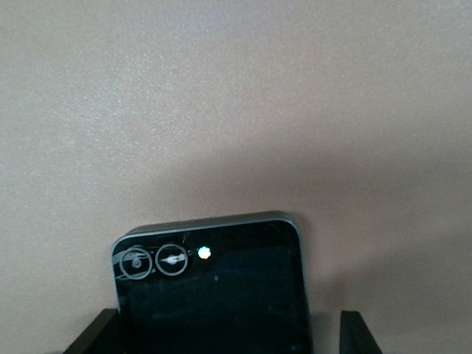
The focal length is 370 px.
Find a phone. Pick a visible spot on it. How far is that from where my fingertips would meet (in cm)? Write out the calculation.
Where the fingertips would meet: pixel (234, 319), depth ~ 16.4 cm
Phone: pixel (214, 315), depth ~ 13.9 cm
Ahead = object depth - fingertip depth = 13.9 - 16.4 = -2.5 cm
Right of the fingertips ~ -0.6 cm
Down from the fingertips ~ -1.1 cm
Total distance = sqrt(ahead**2 + right**2 + down**2) = sqrt((-2.5)**2 + (-0.6)**2 + (-1.1)**2) = 2.8 cm
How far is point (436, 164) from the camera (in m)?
0.151
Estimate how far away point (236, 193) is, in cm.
15.0
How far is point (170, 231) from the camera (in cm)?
13.7
